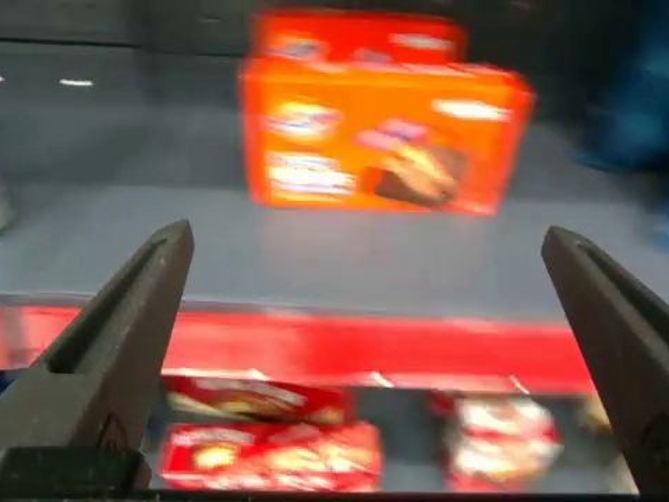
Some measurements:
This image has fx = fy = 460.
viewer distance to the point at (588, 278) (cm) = 10.1
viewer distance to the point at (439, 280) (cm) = 29.8
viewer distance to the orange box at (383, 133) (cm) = 30.6
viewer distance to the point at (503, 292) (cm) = 29.4
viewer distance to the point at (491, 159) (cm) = 31.9
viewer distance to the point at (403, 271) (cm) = 30.2
